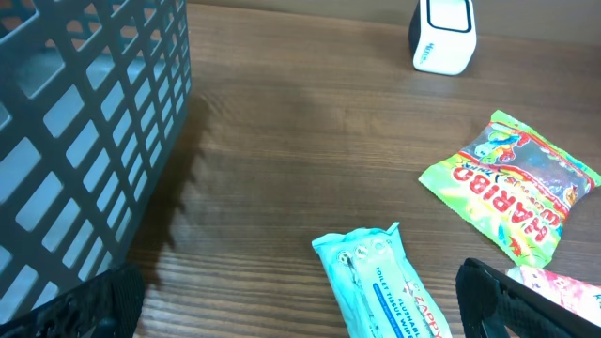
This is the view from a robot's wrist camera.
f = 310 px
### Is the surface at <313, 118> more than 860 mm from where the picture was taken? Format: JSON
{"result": false}

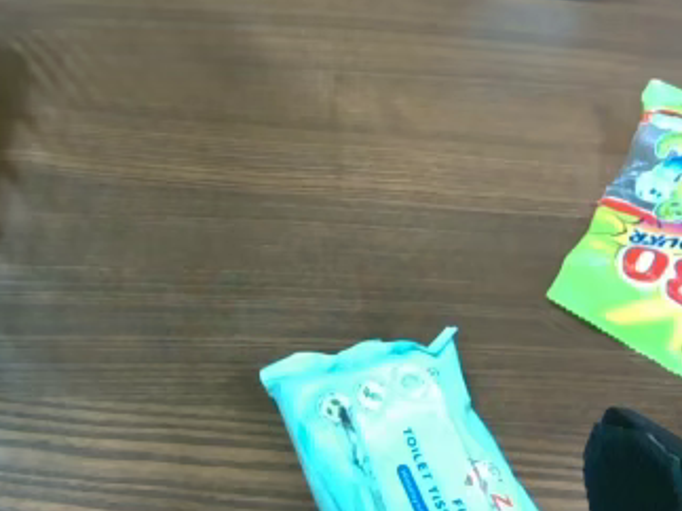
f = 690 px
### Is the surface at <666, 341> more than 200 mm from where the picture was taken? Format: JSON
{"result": true}

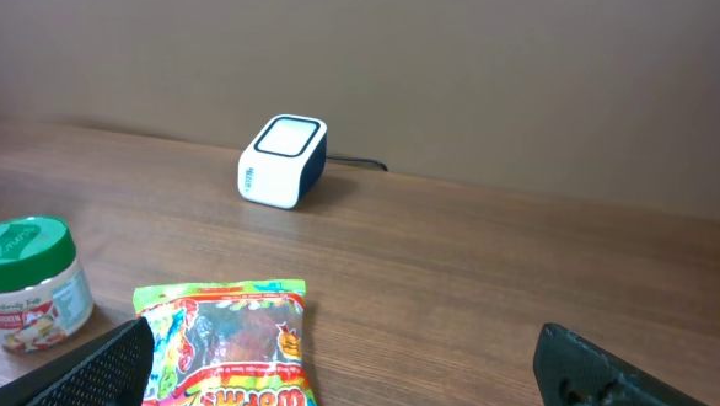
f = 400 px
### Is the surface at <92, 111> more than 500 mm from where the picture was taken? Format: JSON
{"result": true}

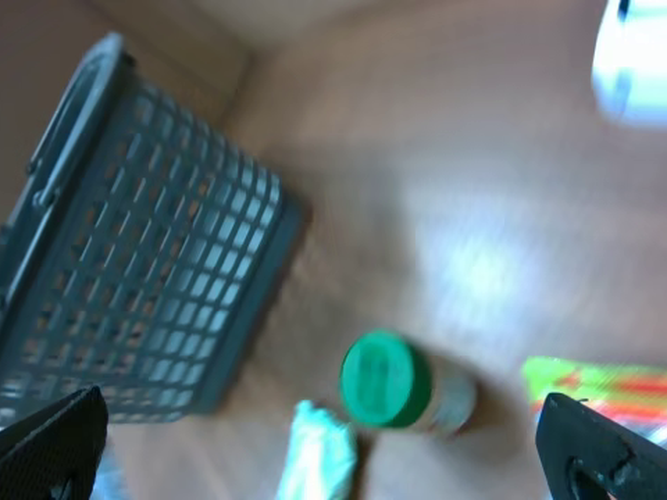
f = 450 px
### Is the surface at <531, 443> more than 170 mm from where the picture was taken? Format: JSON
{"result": true}

